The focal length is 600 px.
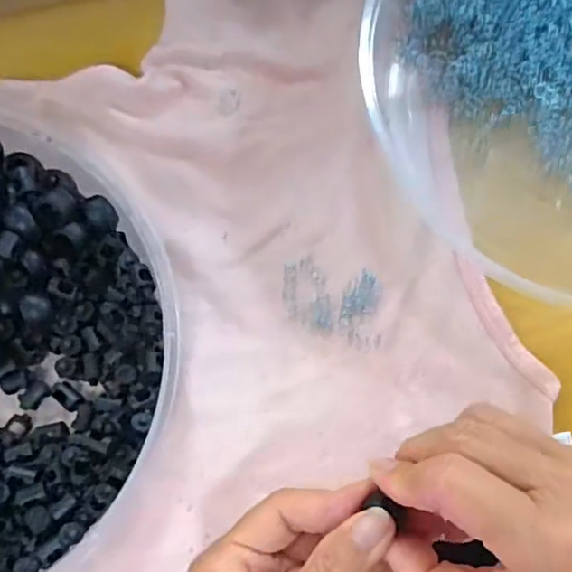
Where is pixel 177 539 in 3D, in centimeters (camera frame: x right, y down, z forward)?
(-4.9, 11.9, 27.3)

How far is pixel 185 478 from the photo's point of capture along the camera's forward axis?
0.935 feet

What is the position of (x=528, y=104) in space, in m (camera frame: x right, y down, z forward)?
(0.128, -0.092, 0.313)

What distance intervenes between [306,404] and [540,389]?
0.374 ft

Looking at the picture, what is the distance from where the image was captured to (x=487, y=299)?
0.291 meters

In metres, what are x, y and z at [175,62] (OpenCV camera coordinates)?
(-0.051, -0.109, 0.345)

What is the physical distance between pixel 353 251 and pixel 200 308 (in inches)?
3.20

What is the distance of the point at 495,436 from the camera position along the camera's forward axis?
19.5 cm

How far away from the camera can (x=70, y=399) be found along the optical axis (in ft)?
0.961

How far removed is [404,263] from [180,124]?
136mm

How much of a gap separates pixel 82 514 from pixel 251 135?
0.667 feet

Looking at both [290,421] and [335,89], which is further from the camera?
[335,89]

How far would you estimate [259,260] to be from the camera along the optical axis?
31.2cm

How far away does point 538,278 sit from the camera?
0.955 ft

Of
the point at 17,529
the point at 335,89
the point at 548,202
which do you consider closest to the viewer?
the point at 17,529

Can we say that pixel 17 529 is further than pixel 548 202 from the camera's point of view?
No

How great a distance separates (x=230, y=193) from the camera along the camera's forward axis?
32.6 centimetres

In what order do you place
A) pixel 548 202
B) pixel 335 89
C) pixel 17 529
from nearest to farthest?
1. pixel 17 529
2. pixel 548 202
3. pixel 335 89

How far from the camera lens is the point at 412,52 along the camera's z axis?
32.3 cm

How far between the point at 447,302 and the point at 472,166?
0.239 ft

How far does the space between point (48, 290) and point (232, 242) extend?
0.087 m

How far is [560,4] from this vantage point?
1.041 ft

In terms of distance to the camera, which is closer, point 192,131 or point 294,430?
point 294,430
